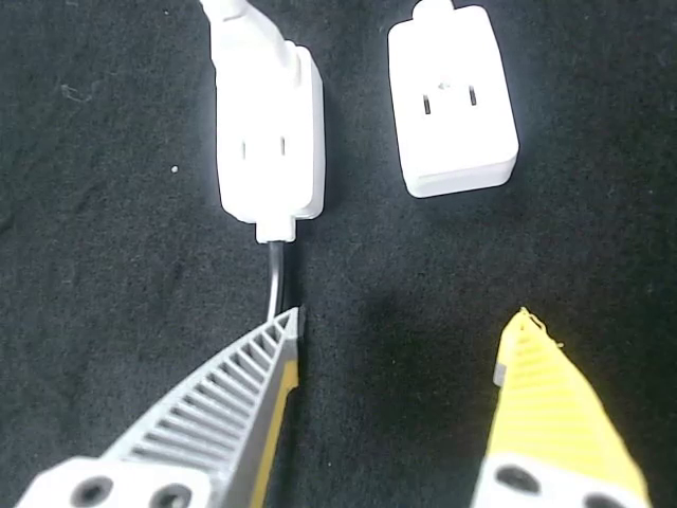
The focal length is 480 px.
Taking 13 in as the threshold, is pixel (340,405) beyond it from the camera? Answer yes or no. no
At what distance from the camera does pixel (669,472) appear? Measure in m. about 0.12 m
